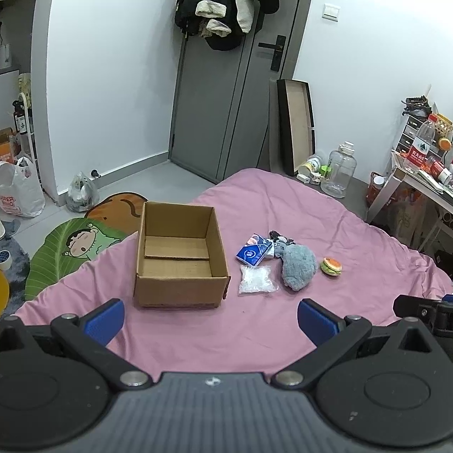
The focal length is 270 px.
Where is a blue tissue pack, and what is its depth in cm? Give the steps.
Pixel: (257, 246)
Endpoints: (244, 263), (263, 237)
Apparent size = √((263 - 244)² + (263 - 237)²) = 32 px
Real size ≈ 7.4 cm
Distance from the camera = focal length · real size / apparent size = 270 · 7.4 / 32 = 62.4 cm
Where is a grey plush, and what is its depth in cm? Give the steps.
Pixel: (298, 259)
Endpoints: (291, 244), (305, 286)
Apparent size = √((305 - 291)² + (286 - 244)²) = 44 px
Real size ≈ 9.5 cm
Distance from the camera = focal length · real size / apparent size = 270 · 9.5 / 44 = 58.3 cm
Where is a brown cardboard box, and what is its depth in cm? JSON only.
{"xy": [182, 263], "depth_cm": 56.5}
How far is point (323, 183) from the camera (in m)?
1.02
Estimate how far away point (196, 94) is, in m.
1.56
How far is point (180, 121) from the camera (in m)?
1.74
